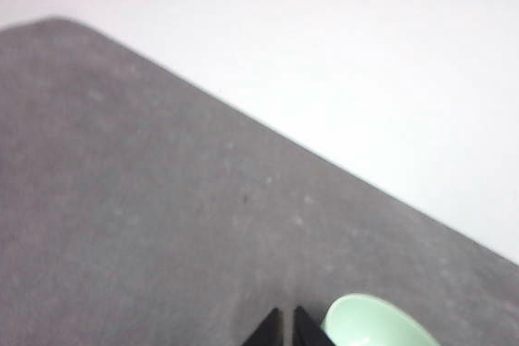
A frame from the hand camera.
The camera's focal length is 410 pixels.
### The green bowl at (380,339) is on the left or the right of the end effector?
1: right 2: left
1

### Distance from the jaw tips to the green bowl along the approach axis?
1: 22 centimeters 2: 47 centimeters
1

### Gripper-frame vertical error to the green bowl?
1: 17 centimeters down 2: 17 centimeters up
1

